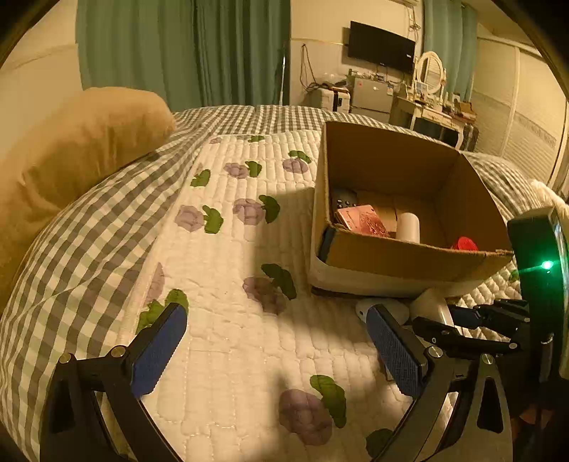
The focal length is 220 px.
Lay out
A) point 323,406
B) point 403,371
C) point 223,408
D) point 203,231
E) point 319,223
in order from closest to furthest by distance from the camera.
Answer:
1. point 403,371
2. point 223,408
3. point 323,406
4. point 319,223
5. point 203,231

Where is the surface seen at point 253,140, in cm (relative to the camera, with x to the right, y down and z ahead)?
(-4.8, -21.7, 42.3)

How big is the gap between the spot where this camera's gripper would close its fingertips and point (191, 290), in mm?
65

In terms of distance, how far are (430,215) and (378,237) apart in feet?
0.788

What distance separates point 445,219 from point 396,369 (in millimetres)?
308

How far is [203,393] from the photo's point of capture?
3.89 inches

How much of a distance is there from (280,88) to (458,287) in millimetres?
2339

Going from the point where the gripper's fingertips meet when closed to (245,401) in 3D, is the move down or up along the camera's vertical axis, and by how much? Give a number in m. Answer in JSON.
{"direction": "down", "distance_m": 0.064}

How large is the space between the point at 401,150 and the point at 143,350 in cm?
33.9

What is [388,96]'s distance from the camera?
149.5 centimetres

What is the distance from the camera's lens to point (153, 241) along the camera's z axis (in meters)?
0.169

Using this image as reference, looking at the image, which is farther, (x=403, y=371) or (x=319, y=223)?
(x=319, y=223)

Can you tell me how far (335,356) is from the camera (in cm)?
17.1

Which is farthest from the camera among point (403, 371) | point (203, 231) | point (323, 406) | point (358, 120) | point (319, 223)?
point (358, 120)

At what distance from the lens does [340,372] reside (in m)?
0.160

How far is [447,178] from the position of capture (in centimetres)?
25.9

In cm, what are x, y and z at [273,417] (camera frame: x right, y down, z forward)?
(-0.1, 11.1, 10.8)

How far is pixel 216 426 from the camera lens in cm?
8.5

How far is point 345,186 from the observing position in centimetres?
32.0

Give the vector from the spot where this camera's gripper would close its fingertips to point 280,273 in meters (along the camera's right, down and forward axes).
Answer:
(0.005, -0.003, 0.100)

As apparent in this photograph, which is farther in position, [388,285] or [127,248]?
[388,285]

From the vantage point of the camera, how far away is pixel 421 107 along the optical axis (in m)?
1.414

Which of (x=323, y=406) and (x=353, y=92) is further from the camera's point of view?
(x=353, y=92)

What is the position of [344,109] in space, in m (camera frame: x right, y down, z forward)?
(0.603, -1.176, 1.592)

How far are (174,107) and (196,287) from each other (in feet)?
5.872

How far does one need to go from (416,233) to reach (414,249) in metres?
0.123

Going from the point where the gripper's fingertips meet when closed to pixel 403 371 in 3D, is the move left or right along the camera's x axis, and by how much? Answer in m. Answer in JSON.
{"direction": "right", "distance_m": 0.050}
